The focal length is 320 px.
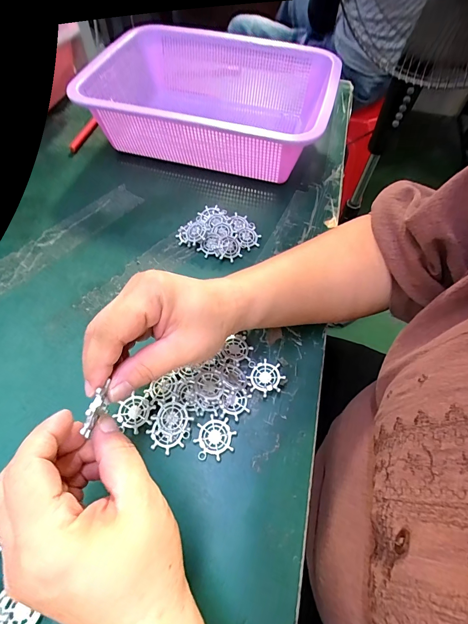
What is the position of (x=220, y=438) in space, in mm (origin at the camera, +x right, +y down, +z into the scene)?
(-11, 100, 254)

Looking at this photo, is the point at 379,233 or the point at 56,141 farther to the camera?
the point at 56,141

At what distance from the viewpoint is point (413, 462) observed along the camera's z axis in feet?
0.614

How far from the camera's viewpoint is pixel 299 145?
33.5 cm

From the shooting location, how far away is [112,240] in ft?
1.186

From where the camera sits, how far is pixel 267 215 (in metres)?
0.384

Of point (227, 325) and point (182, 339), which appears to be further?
point (227, 325)

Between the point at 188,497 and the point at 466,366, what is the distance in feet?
0.673

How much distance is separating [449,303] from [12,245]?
419mm

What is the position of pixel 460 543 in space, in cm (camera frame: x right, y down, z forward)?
(10.7, 10.9, 15.2)

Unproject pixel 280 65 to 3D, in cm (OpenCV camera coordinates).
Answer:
(6.4, -34.1, 44.6)

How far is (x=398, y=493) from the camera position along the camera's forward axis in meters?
0.187

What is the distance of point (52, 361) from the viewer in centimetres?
29.0

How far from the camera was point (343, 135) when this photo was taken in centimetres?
48.6

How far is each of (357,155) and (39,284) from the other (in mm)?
942

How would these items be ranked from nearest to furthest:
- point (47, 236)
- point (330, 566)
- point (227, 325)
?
point (227, 325) < point (330, 566) < point (47, 236)

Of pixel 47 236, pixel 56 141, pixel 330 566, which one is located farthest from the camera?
pixel 56 141

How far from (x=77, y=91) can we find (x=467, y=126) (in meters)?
2.170

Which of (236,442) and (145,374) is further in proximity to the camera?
(236,442)

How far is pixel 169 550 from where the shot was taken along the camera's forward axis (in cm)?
15.8

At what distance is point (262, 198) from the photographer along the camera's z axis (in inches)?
15.87

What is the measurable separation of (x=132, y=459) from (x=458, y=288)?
229 millimetres

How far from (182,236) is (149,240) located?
0.038 meters
